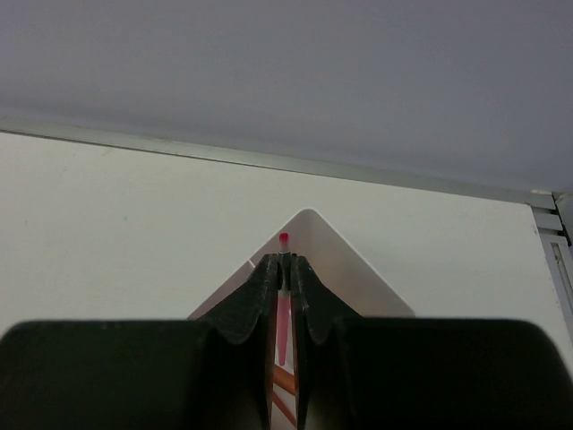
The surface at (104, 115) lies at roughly 43.0 cm from the camera.
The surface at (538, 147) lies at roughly 37.4 cm from the camera.
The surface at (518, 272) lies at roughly 34.9 cm from the camera.
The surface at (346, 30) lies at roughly 29.8 cm from the camera.
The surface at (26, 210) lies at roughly 36.0 cm from the camera.
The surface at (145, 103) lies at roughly 40.5 cm from the camera.
